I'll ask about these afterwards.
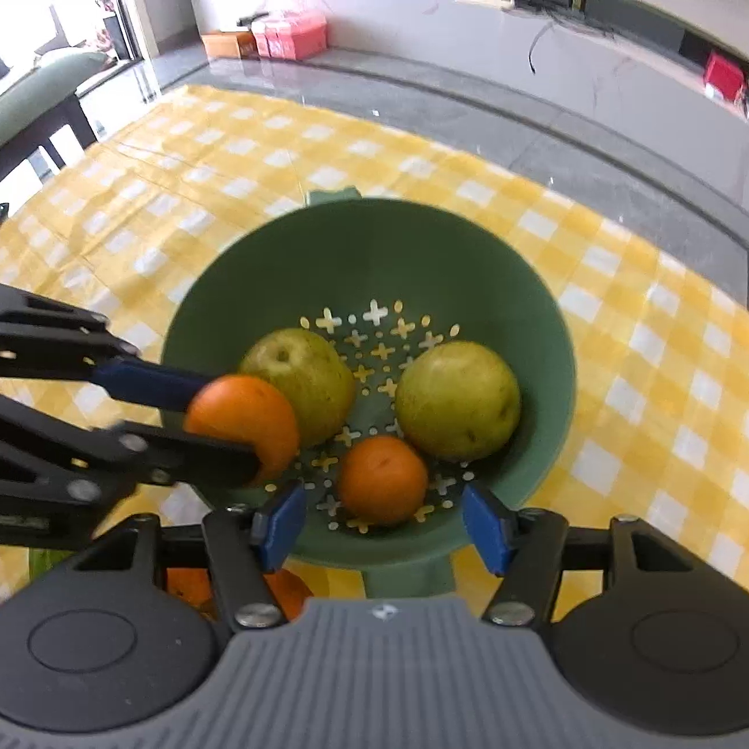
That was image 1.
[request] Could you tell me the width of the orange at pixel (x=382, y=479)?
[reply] 43 millimeters.
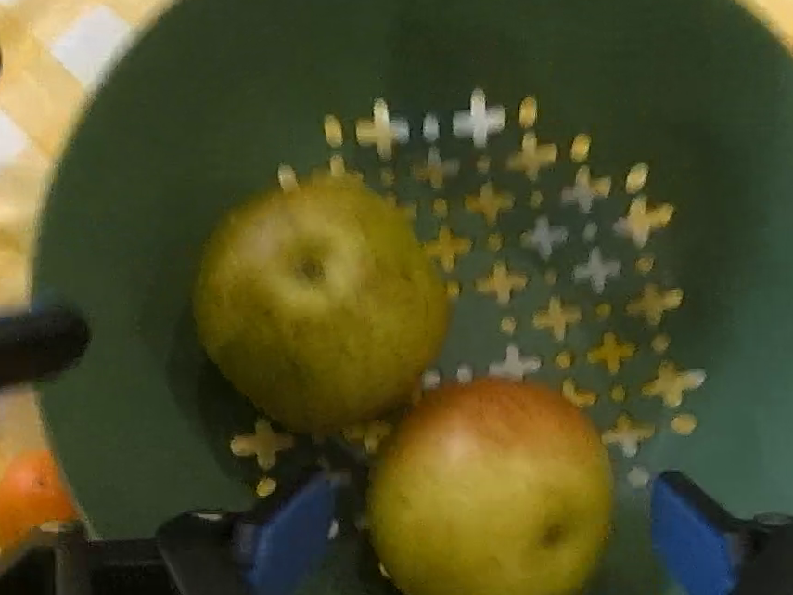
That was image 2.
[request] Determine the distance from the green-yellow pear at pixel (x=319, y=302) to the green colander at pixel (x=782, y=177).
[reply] 123 millimeters.
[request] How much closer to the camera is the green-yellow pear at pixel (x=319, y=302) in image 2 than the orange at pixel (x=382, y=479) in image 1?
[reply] 60 millimeters.
